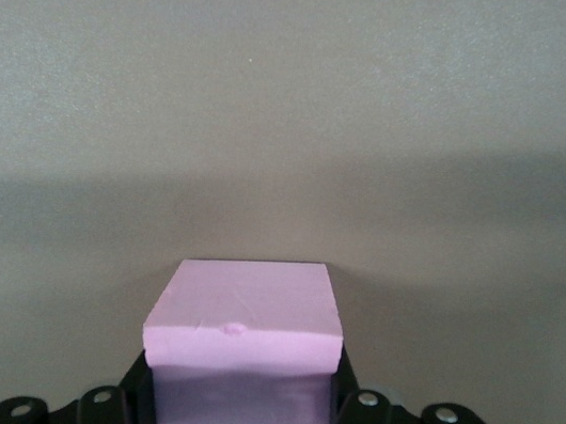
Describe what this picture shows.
A pinkish-purple block sits between black gripper parts at the bottom edge, in front of a plain greyish surface with soft shadows.
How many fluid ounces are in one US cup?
8 fluid ounces
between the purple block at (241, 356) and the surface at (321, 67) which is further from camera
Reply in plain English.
The surface at (321, 67) sits farther back.
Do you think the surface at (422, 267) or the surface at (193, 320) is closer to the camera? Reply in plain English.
It looks like the surface at (193, 320) is nearer.
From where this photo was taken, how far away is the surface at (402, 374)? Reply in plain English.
About 8 inches.
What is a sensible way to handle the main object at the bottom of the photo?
Grip it gently by its opposite sides so its surface isn't dented.
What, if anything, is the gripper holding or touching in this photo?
A pinkish-purple block
